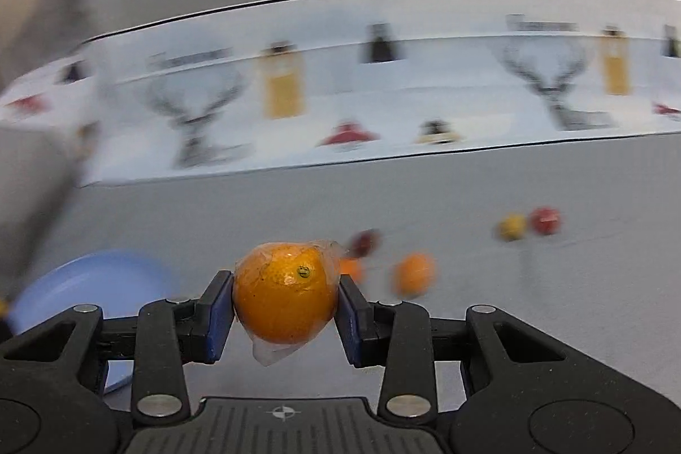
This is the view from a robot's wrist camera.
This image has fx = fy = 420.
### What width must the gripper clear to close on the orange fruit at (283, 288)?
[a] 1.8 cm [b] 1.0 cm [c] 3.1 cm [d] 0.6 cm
c

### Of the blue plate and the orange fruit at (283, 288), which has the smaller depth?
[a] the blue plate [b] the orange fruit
b

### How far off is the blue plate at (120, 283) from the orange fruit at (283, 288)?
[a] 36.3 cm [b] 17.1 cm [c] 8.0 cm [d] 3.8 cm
a

